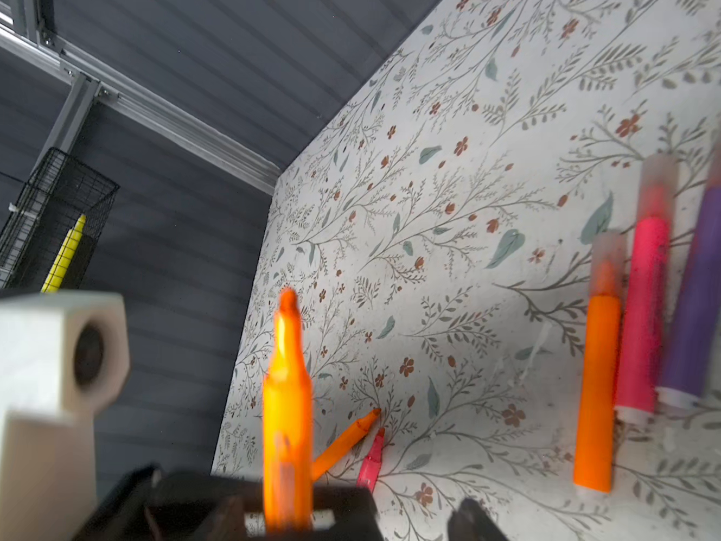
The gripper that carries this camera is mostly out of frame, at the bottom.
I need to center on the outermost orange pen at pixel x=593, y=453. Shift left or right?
right
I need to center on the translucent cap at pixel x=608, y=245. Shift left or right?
right
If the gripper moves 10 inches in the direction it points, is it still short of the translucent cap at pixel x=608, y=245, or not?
No
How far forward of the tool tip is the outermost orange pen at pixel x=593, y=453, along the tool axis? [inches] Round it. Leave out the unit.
3
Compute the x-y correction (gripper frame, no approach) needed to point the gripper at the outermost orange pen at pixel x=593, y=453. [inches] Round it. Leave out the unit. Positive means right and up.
[+5, -2]
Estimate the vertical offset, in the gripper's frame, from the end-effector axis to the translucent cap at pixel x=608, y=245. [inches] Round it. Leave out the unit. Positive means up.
+1
